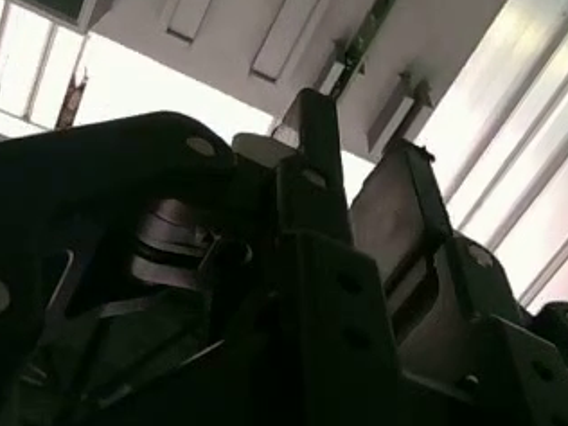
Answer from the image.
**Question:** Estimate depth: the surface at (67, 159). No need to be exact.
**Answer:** 98 millimetres

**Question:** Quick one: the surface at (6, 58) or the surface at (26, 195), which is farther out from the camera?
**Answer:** The surface at (6, 58)

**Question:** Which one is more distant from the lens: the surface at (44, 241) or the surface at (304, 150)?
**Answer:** The surface at (304, 150)

